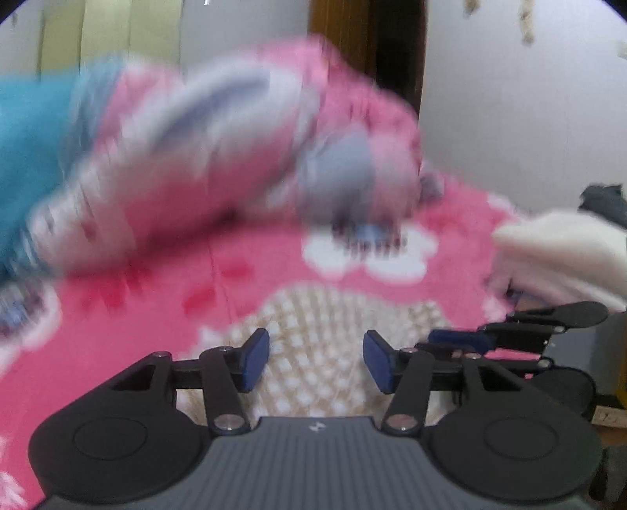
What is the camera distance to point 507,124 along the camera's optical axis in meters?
1.291

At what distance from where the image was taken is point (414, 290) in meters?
0.361

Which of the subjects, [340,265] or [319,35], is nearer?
[340,265]

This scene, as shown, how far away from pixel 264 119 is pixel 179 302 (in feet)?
0.952

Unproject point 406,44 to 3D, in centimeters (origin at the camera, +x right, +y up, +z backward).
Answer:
(76.1, 187.9, -187.0)

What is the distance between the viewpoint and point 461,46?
53.07 inches

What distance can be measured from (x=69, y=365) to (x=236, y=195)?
34.1cm

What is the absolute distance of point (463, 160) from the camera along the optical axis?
5.535ft

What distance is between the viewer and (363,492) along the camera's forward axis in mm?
40

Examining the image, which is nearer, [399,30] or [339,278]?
[339,278]

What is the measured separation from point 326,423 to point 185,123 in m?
0.385

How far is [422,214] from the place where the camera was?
1.911 feet

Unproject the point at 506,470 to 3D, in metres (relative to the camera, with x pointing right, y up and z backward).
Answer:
(0.036, -0.039, -0.038)

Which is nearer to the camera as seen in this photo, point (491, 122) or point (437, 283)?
point (437, 283)

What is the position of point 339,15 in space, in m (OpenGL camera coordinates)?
(0.198, 2.177, -1.841)

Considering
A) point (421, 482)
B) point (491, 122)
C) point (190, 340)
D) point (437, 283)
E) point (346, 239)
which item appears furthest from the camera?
point (491, 122)

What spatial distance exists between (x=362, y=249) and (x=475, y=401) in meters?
0.386

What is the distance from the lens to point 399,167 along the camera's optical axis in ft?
1.607

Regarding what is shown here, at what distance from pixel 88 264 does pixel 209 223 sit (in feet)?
0.720

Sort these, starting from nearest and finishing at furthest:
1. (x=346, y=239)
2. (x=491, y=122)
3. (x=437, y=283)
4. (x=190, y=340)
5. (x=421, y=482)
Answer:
(x=421, y=482) < (x=190, y=340) < (x=437, y=283) < (x=346, y=239) < (x=491, y=122)

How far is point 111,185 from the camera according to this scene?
29.9 cm

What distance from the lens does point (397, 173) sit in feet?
1.597

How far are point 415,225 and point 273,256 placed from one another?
28.1 centimetres
